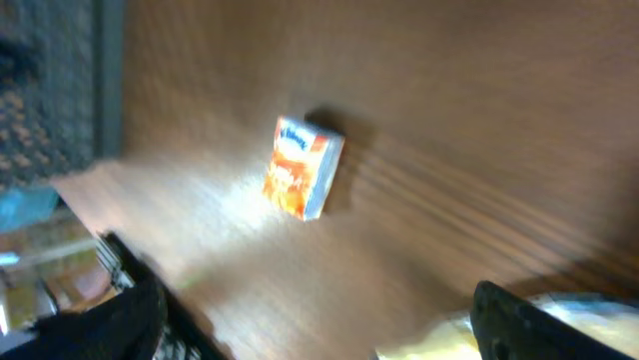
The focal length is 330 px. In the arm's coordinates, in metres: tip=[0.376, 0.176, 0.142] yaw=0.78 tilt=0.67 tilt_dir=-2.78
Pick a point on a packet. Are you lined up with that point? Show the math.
Packet: at (307, 150)
Going straight down, the gripper lands at: (451, 199)
Error right in the picture ≈ -0.099 m
Error up in the picture ≈ 0.029 m
Picture right, in the arm's axes = (cos(yaw), sin(yaw)) = (cos(0.78), sin(0.78)) = (0.711, 0.703)
Picture up, in the arm's axes = (-sin(yaw), cos(yaw)) = (-0.703, 0.711)
Move = error right · picture right + error up · picture up = -0.099 · (0.711, 0.703) + 0.029 · (-0.703, 0.711) = (-0.091, -0.049) m
Goal = tip + move = (0.376, 0.176) + (-0.091, -0.049) = (0.285, 0.127) m
Length of the move = √((-0.091)² + (-0.049)²) = 0.103 m
Lined up (within 0.02 m)? 0.103 ≥ 0.02, so no
